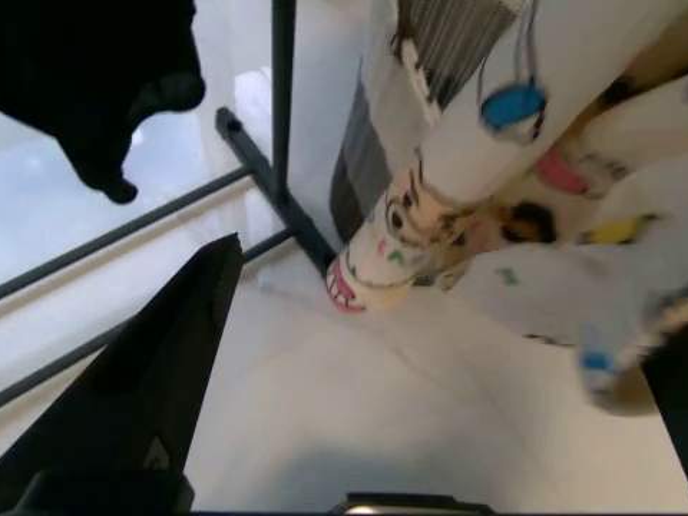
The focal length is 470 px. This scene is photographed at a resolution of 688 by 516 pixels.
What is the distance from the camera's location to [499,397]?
32.95 inches

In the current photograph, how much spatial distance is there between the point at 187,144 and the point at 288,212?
24.2 centimetres

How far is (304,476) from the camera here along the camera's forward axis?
726mm

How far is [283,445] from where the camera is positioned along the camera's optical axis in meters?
0.74

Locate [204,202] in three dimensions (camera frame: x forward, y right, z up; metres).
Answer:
(0.875, -0.250, 0.101)

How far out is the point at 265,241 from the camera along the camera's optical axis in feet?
2.81

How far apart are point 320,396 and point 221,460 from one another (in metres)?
0.17

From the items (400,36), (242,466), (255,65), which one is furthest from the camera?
(255,65)

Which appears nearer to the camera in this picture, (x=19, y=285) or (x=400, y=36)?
(x=400, y=36)

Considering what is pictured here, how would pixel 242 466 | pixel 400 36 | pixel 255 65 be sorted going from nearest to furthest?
pixel 400 36, pixel 242 466, pixel 255 65

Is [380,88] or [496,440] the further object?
[496,440]

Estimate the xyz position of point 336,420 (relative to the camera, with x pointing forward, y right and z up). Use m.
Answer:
(0.767, -0.011, -0.264)

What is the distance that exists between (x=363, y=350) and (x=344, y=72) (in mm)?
541

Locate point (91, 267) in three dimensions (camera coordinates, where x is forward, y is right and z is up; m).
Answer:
(0.796, -0.408, -0.015)

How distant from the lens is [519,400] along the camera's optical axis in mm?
842

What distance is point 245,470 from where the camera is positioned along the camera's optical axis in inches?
28.28

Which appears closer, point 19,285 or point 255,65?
point 19,285

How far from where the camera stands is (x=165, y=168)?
0.89 metres

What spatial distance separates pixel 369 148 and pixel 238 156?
0.40m

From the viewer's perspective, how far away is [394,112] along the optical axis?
1.614 ft

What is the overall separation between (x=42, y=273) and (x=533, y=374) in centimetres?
86.2

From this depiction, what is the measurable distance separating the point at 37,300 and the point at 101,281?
3.54 inches

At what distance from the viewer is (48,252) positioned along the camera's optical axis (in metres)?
0.79
